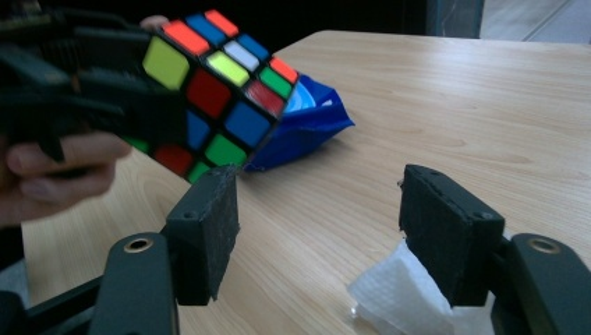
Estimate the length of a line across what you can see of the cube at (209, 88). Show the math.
Real span ≈ 7.3 cm
Opposite edges: (159, 161), (246, 35)
Apparent span = √((246 - 159)² + (161 - 35)²) = 153 px
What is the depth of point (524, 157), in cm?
24.5
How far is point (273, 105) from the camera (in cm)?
12.2
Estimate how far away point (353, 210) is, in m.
0.243
